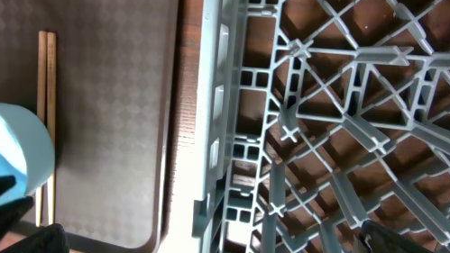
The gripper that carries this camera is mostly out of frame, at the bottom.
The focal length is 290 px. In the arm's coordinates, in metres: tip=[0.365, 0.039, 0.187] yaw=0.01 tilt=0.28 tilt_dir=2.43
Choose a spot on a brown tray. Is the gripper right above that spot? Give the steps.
Brown tray: pixel (112, 17)
Where the gripper would land: (250, 129)
Gap right in the image: about -0.137 m
Gap up in the image: about 0.104 m
Image right, in the arm's axes = (cos(yaw), sin(yaw)) = (cos(0.01), sin(0.01)) = (1.000, 0.010)
Image up, in the arm's axes = (-sin(yaw), cos(yaw)) = (-0.010, 1.000)
Move = gap right * image right + gap up * image up = -0.137 * (1.000, 0.010) + 0.104 * (-0.010, 1.000) = (-0.138, 0.103) m
Target = tip + move = (0.365, 0.039) + (-0.138, 0.103) = (0.227, 0.142) m
Length of the move = sqrt((-0.138)^2 + 0.103^2) = 0.172 m
Lined up (within 0.02 m)? 0.172 >= 0.02, so no
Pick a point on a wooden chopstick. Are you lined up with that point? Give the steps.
Wooden chopstick: pixel (41, 60)
Where the gripper would land: (250, 129)
Gap right in the image: about -0.220 m
Gap up in the image: about 0.064 m
Image right, in the arm's axes = (cos(yaw), sin(yaw)) = (cos(0.01), sin(0.01)) = (1.000, 0.010)
Image up, in the arm's axes = (-sin(yaw), cos(yaw)) = (-0.010, 1.000)
Move = gap right * image right + gap up * image up = -0.220 * (1.000, 0.010) + 0.064 * (-0.010, 1.000) = (-0.221, 0.062) m
Target = tip + move = (0.365, 0.039) + (-0.221, 0.062) = (0.144, 0.101) m
Length of the move = sqrt((-0.221)^2 + 0.062^2) = 0.230 m
Lined up (within 0.02 m)? 0.230 >= 0.02, so no
